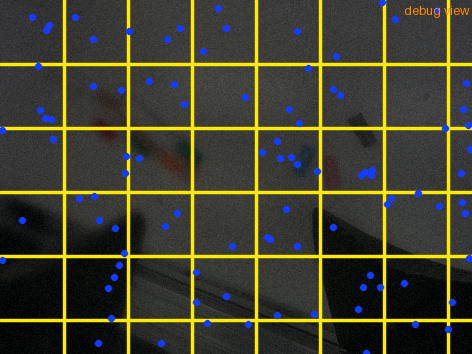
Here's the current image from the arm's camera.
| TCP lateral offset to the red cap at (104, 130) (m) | 0.158 to the left |
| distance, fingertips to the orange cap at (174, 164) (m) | 0.193 |
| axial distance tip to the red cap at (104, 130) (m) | 0.195 |
